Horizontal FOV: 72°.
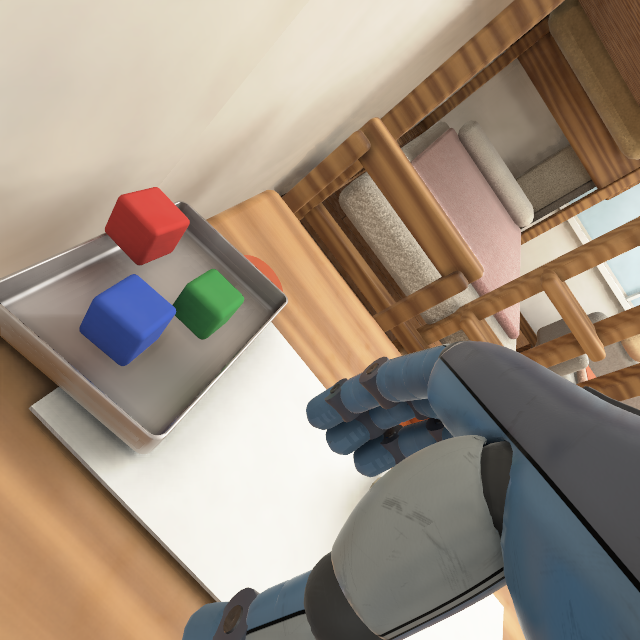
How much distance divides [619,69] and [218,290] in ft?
10.87

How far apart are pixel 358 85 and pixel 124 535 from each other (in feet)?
3.67

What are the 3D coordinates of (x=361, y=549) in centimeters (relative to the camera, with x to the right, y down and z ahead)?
(0.7, 4.1, 7.8)

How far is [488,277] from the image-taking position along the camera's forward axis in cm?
198.7

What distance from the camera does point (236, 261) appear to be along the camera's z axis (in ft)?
1.40

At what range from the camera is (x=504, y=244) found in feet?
8.34

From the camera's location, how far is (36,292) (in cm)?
30.4

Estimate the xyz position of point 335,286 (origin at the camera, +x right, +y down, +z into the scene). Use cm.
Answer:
(2.1, -4.5, 59.2)

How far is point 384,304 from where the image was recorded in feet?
5.50

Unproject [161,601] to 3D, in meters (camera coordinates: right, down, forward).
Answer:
(-0.100, 0.178, 0.278)

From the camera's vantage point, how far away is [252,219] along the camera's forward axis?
52.4cm

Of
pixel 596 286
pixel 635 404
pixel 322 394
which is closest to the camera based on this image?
pixel 322 394

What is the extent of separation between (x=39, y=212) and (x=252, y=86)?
13.21 inches

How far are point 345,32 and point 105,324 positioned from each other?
25.76 inches

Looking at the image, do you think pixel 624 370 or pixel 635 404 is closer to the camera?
pixel 624 370

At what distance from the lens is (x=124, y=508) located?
28.6cm

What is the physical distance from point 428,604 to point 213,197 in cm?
109.8

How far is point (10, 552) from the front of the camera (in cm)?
23.6

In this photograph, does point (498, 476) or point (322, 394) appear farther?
point (322, 394)

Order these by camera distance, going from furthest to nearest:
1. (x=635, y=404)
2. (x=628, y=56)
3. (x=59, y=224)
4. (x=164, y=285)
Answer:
(x=635, y=404)
(x=628, y=56)
(x=59, y=224)
(x=164, y=285)

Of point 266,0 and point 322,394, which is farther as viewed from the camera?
point 266,0

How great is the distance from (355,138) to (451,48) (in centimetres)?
119.5

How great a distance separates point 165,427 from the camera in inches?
11.96
